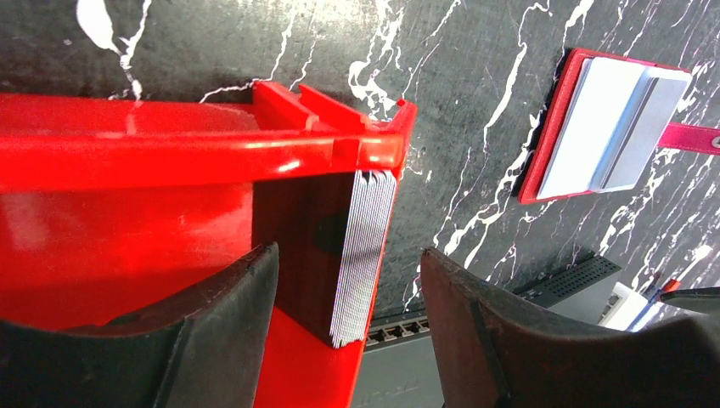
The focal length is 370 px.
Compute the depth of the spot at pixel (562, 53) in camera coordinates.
Approx. 0.220 meters.
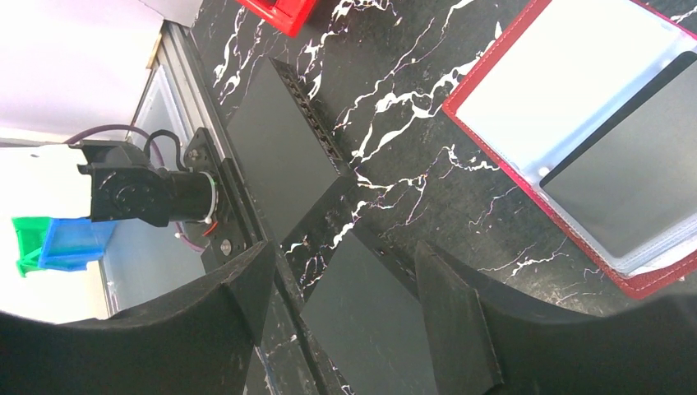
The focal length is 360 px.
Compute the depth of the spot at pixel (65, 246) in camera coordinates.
Approx. 0.731 meters.
